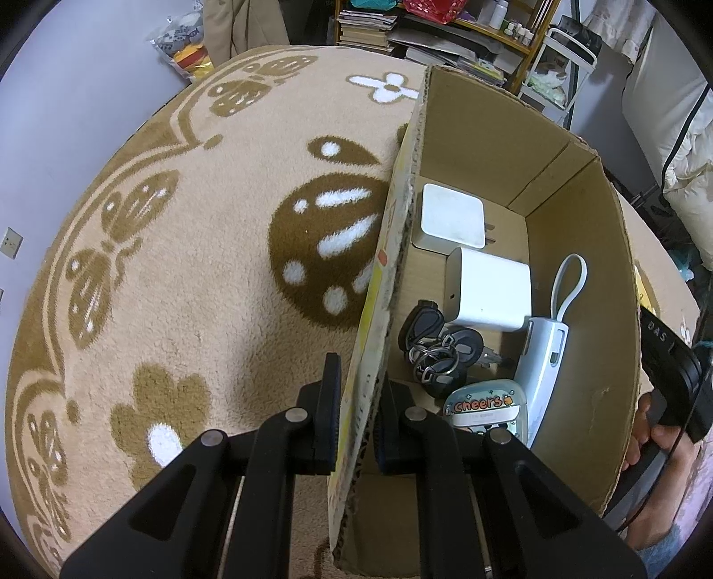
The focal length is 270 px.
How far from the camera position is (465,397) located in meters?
0.143

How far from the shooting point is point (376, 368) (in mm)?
74

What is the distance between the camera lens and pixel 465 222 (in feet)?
0.586

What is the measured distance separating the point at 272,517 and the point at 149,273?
0.683 ft

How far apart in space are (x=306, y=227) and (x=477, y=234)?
0.402 ft

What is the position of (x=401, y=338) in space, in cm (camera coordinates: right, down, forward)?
(3.1, 3.0, 17.2)

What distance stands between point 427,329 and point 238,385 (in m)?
0.127

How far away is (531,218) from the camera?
21.0 centimetres

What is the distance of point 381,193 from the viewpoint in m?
0.207

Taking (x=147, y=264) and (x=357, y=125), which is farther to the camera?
(x=357, y=125)

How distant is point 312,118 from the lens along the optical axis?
23.5cm

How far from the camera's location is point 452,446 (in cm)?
6.2

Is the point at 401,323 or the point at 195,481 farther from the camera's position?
the point at 401,323

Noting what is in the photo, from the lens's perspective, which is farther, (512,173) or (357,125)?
(357,125)

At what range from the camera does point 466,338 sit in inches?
6.71

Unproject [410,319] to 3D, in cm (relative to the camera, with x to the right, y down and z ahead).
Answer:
(3.7, 1.8, 17.4)

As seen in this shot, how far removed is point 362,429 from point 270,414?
0.355ft
